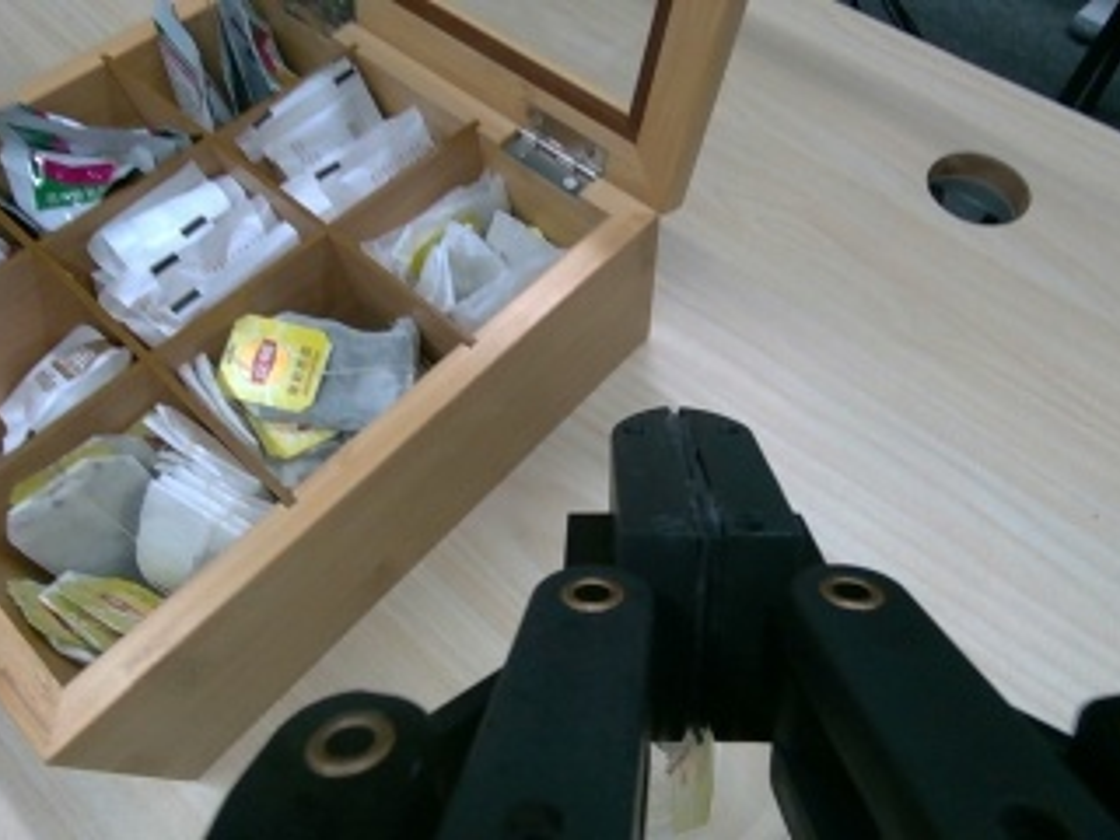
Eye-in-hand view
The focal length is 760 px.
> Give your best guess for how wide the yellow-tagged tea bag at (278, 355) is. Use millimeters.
31 mm
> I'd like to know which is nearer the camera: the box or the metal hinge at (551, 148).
the box
